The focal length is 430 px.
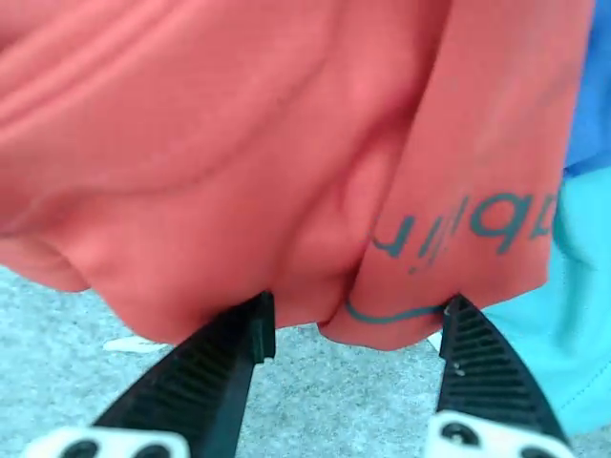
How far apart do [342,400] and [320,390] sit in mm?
10

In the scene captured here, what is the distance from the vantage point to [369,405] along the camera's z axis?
0.566 feet

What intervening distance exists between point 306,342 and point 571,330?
0.085m

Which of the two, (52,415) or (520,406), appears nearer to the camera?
(520,406)

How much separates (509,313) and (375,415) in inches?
2.80

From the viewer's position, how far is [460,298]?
0.116 meters

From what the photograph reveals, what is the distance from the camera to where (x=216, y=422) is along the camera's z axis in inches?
3.30

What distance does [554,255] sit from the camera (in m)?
0.131

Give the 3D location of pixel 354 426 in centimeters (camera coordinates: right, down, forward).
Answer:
(2.4, 8.2, 17.8)

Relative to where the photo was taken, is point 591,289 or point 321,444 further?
point 321,444

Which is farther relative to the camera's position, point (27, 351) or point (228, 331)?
point (27, 351)

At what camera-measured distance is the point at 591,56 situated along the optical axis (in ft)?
0.322

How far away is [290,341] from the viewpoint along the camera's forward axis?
0.522 feet

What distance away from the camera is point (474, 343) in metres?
0.100

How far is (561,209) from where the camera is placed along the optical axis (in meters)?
0.124

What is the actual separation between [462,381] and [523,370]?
0.041ft

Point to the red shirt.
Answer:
[240,162]

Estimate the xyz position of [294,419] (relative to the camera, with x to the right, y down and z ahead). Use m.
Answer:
(0.000, 0.078, 0.176)
